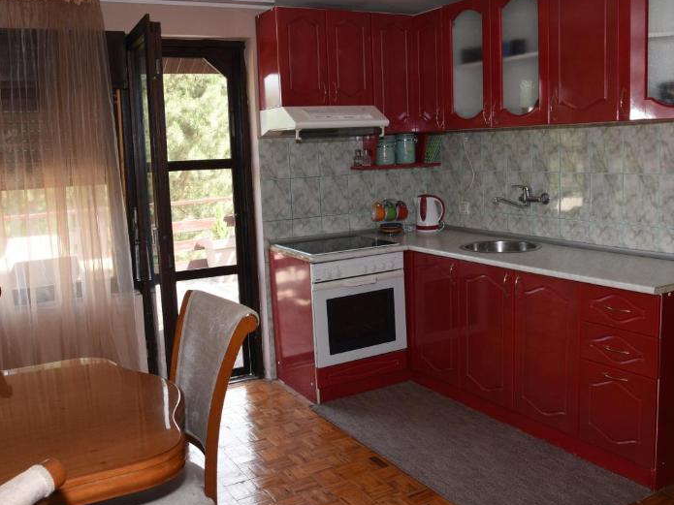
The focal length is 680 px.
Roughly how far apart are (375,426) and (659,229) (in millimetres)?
1777

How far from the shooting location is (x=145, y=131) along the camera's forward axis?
3405mm

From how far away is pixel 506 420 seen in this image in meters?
3.62

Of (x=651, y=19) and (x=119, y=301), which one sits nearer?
(x=651, y=19)

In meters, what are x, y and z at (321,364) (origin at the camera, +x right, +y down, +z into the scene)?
(-0.09, 0.66, 3.96)

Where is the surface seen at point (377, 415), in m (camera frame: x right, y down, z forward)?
(0.23, 0.92, 3.82)

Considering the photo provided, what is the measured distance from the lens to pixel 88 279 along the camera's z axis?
370cm

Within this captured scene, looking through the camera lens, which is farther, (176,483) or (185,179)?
(185,179)

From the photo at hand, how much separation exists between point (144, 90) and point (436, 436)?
90.7 inches

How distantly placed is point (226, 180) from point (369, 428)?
6.02 feet

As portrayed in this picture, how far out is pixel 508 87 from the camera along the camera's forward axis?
370 cm

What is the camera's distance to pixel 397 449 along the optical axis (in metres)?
3.40

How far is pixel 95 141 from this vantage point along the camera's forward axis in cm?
365

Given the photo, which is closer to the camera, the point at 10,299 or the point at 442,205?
the point at 10,299

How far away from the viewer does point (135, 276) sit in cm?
401

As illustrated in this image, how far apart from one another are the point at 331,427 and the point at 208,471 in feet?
5.60

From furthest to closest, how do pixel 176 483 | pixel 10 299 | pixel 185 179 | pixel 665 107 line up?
pixel 185 179 → pixel 10 299 → pixel 665 107 → pixel 176 483

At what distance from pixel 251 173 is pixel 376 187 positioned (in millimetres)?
898

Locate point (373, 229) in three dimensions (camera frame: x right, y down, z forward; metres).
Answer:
(0.25, -0.16, 4.68)

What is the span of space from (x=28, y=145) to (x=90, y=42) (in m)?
0.65

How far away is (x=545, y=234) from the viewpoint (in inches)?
159

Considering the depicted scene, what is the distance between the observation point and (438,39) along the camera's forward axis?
420 centimetres

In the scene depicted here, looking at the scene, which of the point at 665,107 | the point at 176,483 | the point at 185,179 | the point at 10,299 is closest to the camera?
the point at 176,483
